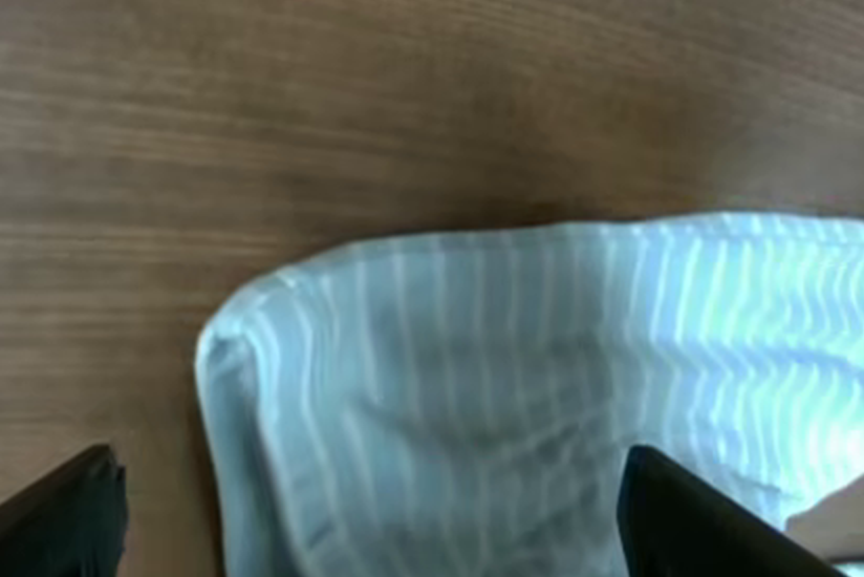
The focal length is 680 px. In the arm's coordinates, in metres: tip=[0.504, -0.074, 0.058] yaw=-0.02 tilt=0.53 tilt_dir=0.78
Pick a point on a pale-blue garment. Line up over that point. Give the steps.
Pale-blue garment: at (441, 372)
Spot straight below the gripper: (263, 359)
Error right in the image ≈ 0.047 m
Error up in the image ≈ -0.008 m
Image right, in the arm's axes = (cos(yaw), sin(yaw)) = (cos(-0.02), sin(-0.02)) = (1.000, -0.020)
Image up, in the arm's axes = (-sin(yaw), cos(yaw)) = (0.020, 1.000)
Move = error right × image right + error up × image up = 0.047 × (1.000, -0.020) + (-0.008) × (0.020, 1.000) = (0.047, -0.009) m
Target = tip + move = (0.504, -0.074) + (0.047, -0.009) = (0.551, -0.083) m
Distance to move = √(0.047² + (-0.009)²) = 0.048 m
Already lined up (within 0.02 m)? 0.048 ≥ 0.02, so no
